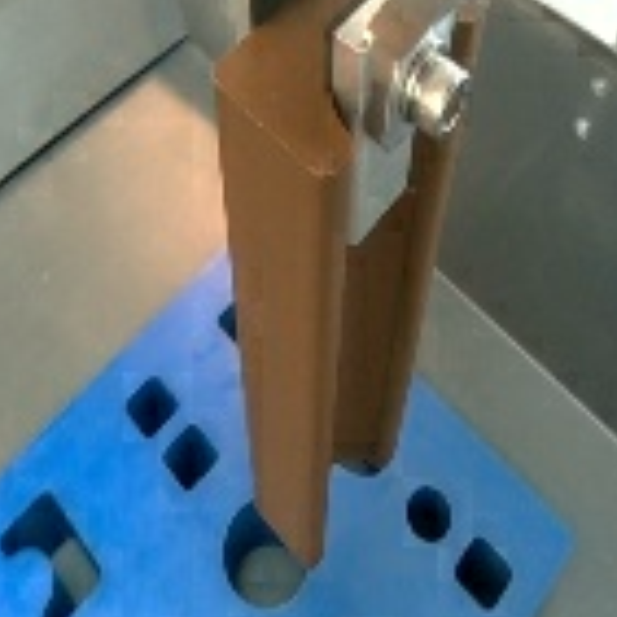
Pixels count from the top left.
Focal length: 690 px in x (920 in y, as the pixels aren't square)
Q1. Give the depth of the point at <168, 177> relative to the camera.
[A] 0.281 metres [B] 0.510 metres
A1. [B]

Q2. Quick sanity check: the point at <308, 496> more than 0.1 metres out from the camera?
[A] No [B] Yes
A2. [B]

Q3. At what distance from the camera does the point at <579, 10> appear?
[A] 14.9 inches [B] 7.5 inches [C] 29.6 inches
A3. [A]

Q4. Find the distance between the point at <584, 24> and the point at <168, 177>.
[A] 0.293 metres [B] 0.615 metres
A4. [A]

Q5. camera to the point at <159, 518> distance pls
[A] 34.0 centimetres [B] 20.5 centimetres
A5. [A]

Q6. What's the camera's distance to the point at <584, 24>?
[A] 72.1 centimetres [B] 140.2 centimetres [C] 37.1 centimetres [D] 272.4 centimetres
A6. [C]

